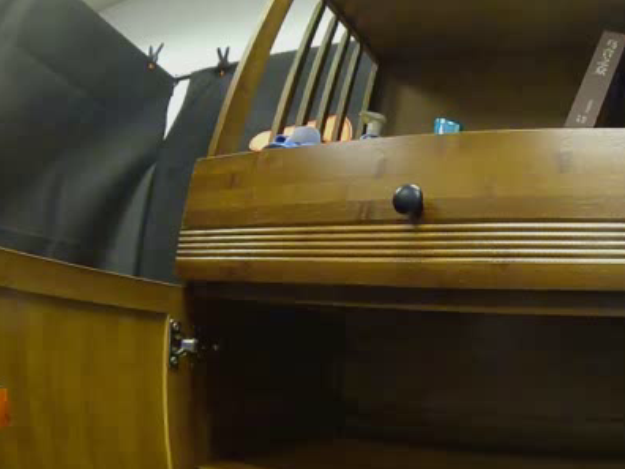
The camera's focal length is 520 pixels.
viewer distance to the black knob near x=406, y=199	411 mm
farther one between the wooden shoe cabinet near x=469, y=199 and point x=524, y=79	point x=524, y=79
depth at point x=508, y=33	834 mm
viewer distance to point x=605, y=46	629 mm
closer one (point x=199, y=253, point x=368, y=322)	point x=199, y=253
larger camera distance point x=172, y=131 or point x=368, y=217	point x=172, y=131
